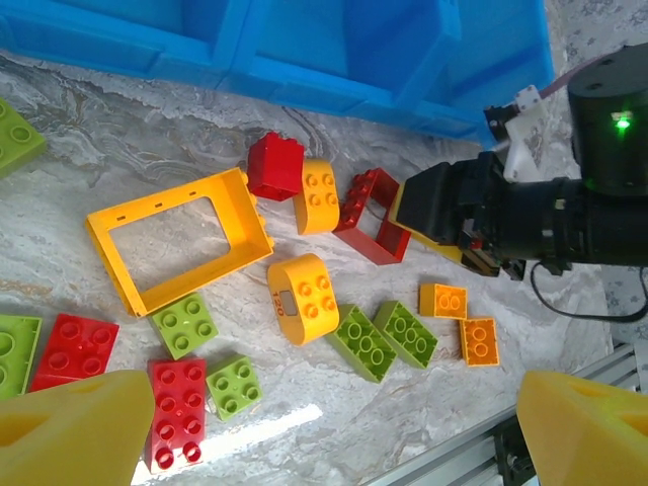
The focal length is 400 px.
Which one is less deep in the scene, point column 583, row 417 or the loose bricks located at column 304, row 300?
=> point column 583, row 417
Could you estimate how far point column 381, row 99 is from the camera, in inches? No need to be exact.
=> 13 in
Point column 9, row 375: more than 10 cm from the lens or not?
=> yep
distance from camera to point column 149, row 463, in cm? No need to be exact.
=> 23 cm
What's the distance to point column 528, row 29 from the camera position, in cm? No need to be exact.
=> 39 cm
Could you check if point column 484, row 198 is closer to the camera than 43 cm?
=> yep
